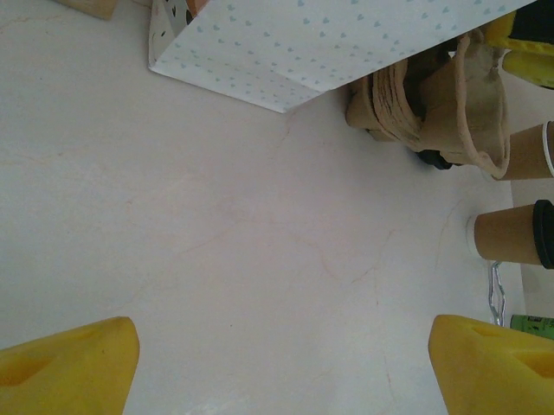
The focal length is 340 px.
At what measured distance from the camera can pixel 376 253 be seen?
13.59 inches

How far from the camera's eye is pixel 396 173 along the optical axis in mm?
386

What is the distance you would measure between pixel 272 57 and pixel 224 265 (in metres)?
0.138

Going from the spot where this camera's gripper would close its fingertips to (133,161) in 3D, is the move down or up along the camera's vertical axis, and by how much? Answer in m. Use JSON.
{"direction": "up", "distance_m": 0.062}

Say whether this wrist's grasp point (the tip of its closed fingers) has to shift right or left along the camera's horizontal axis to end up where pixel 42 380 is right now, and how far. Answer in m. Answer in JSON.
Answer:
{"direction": "left", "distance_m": 0.044}

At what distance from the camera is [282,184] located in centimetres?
27.7

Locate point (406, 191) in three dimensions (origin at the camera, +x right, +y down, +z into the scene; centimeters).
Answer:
(15.0, -1.8, 39.5)

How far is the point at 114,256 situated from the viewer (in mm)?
191

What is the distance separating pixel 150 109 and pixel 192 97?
0.033 meters

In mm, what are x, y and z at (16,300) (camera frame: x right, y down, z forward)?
(-125, 45, 162)

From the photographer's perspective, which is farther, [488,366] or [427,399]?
[427,399]

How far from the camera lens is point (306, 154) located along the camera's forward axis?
29.8 centimetres

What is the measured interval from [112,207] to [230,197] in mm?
79

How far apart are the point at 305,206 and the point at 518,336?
0.219 metres

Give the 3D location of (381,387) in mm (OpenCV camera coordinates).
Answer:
(100, 174, 325)

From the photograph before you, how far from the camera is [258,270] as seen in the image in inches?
9.91

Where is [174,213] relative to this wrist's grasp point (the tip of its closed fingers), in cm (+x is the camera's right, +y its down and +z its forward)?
(-6.7, -3.0, 12.3)

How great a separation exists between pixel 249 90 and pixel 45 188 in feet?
0.467

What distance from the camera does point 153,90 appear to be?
0.713 ft

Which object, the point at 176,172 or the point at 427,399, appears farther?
the point at 427,399

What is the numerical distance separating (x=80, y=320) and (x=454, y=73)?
295 mm

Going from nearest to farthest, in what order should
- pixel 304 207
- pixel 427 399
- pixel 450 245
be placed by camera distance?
1. pixel 304 207
2. pixel 427 399
3. pixel 450 245

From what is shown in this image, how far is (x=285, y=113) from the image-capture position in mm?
288

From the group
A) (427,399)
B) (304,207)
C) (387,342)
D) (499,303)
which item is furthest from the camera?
(499,303)

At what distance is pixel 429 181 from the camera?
1.419 feet

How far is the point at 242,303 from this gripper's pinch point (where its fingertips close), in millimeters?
153

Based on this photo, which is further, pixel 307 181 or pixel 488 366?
pixel 307 181
